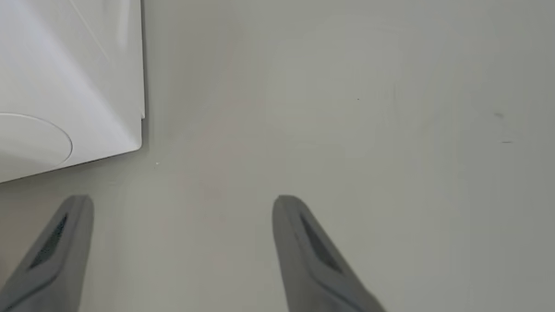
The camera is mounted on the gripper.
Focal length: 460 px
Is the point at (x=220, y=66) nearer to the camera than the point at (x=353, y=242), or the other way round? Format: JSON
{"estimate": "point at (x=353, y=242)"}
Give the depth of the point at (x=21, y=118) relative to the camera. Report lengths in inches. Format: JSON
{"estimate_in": 13.9}
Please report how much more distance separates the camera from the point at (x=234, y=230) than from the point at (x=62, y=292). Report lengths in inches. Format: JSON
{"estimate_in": 12.9}
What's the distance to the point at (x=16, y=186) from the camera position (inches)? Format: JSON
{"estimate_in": 18.0}
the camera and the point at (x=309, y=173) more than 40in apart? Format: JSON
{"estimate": false}
